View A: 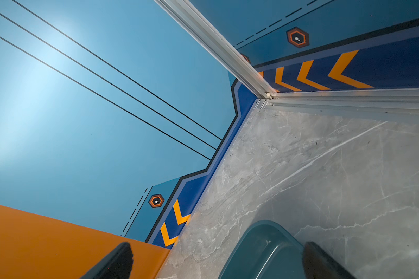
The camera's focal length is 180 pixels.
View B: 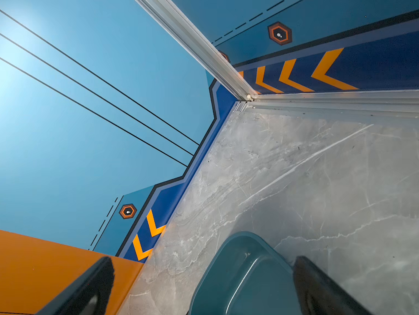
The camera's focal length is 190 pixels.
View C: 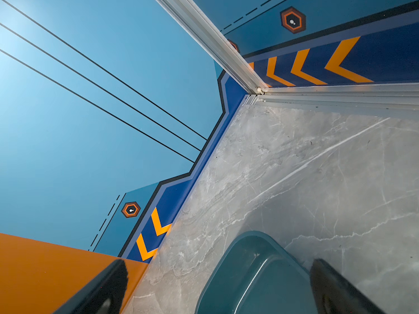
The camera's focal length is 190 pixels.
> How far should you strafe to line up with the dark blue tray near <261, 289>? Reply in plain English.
With respect to the gripper tips, the lateral displacement of the dark blue tray near <261, 289> is 6.2 centimetres to the right.
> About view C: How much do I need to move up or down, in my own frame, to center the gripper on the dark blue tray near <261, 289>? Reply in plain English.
In the gripper frame, the vertical correction needed to align with the dark blue tray near <261, 289> is 17.8 centimetres down.
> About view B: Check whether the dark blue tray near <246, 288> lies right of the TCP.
yes
